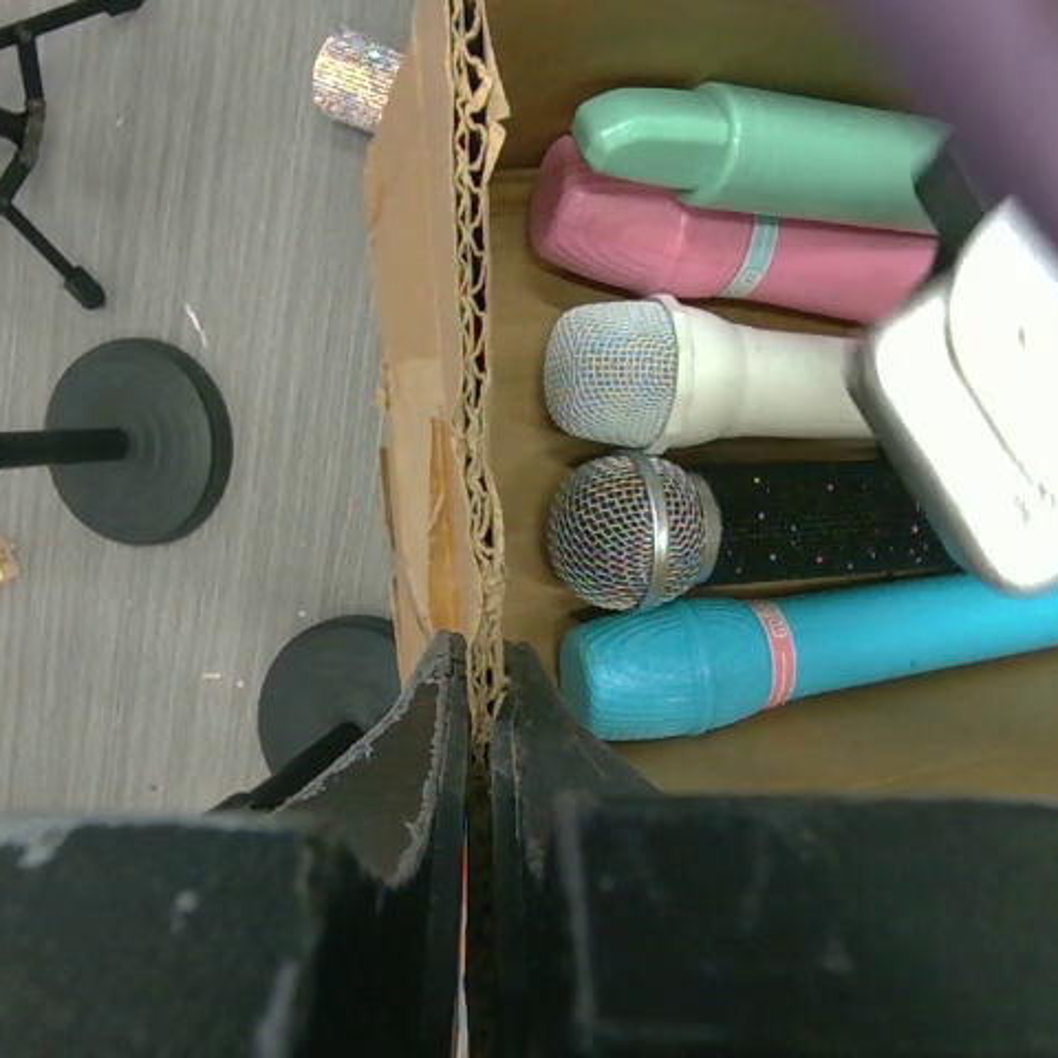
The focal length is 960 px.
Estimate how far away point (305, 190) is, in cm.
46.8
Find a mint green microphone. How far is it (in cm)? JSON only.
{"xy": [761, 153], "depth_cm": 26.0}
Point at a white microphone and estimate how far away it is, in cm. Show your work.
Location: (664, 375)
Edges: (701, 308), (710, 440)
Size in pixels = sqrt((710 - 701)^2 + (440 - 308)^2) = 132 px
True size ≈ 4.0 cm
Distance = focal length * true size / size in pixels = 960 * 4.0 / 132 = 29.1 cm
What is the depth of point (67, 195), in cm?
50.7
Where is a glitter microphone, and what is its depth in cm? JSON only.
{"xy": [664, 530], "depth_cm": 28.5}
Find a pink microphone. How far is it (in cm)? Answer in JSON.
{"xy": [618, 230], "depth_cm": 28.1}
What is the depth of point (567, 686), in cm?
31.0
